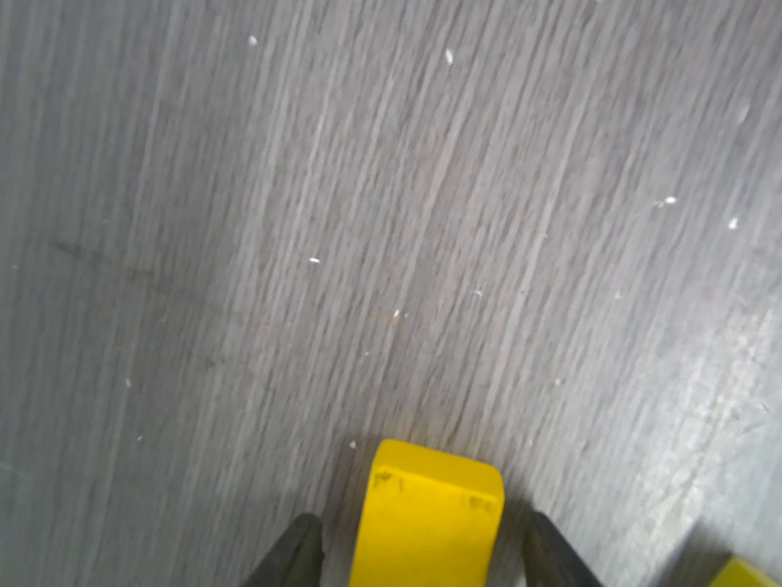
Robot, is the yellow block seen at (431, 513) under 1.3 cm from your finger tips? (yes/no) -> No
